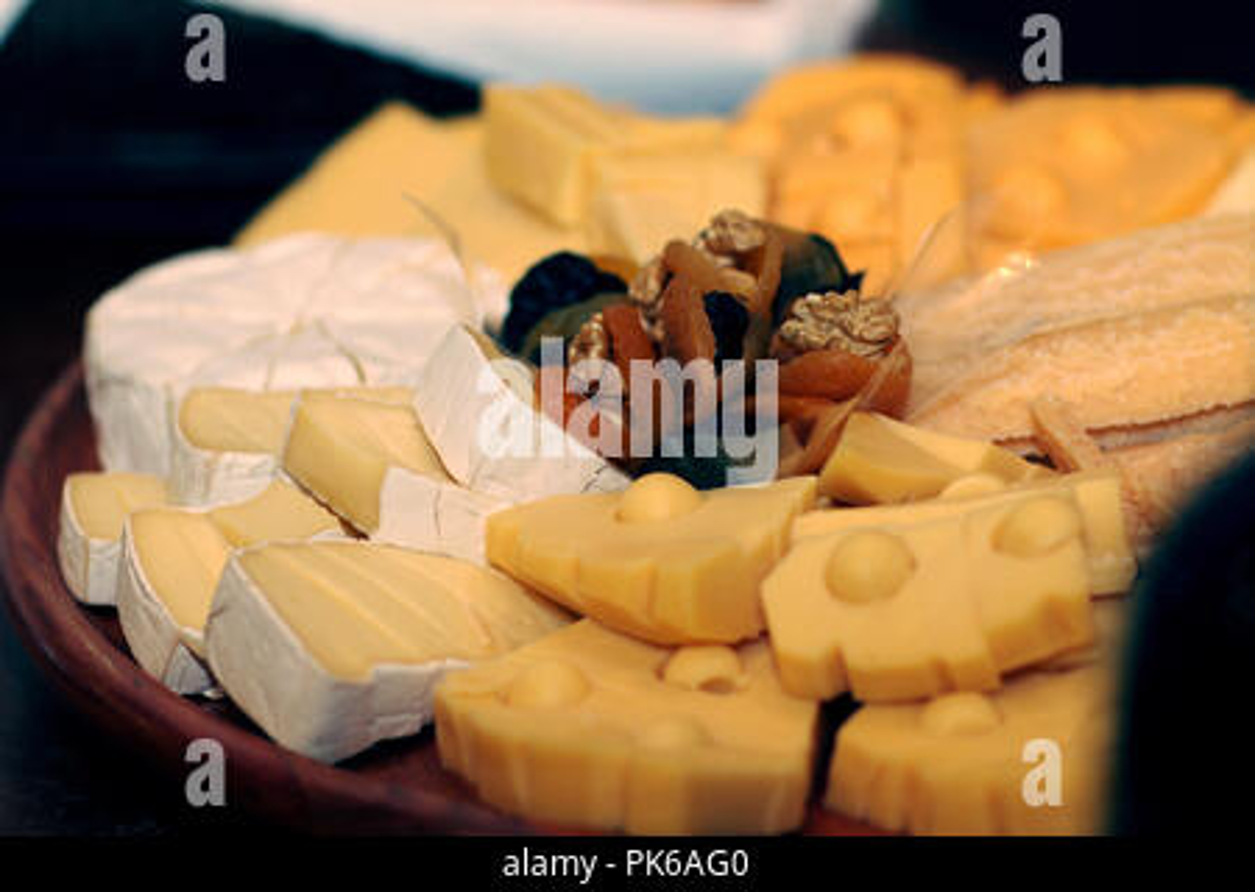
A gripper closing on the camembert wedge at (358, 636) needs an opening of about 1.7 inches.
Given the walnut half at (838, 324) and the white rind cheese at (263, 330), the farther one from the lens is the white rind cheese.
In real life, the camembert wedge at (358, 636) is about 2.9 inches long.
The object referred to as the yellow cheese slice at (631, 734) is roughly 2.9 inches long.
